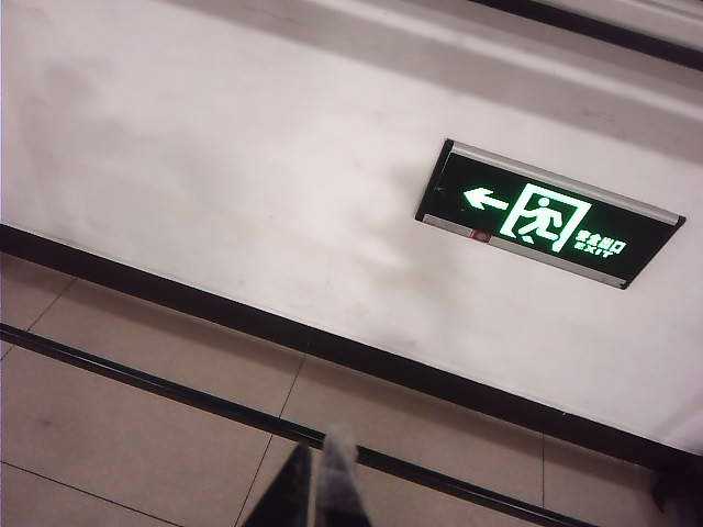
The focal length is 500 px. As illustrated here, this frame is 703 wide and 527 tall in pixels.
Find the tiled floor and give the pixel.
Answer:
(132, 417)

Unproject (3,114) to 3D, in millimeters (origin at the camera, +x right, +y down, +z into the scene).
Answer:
(-661, -275, 932)

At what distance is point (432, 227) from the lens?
2.921 feet

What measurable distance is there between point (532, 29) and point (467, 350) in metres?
0.672

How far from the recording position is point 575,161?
748 mm

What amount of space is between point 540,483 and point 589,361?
0.313m

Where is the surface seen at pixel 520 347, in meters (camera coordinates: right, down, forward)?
(0.341, 0.180, 1.052)

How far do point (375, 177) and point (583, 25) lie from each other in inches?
14.45

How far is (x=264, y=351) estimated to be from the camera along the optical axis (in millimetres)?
1194

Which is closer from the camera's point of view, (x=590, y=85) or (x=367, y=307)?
(x=590, y=85)

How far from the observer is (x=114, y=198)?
1.015 meters

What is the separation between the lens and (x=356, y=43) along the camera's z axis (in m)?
0.700

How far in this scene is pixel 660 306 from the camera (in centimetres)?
89.2

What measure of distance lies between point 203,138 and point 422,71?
1.291ft

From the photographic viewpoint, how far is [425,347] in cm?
112.4

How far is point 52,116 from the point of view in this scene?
35.80 inches

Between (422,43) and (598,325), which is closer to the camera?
(422,43)
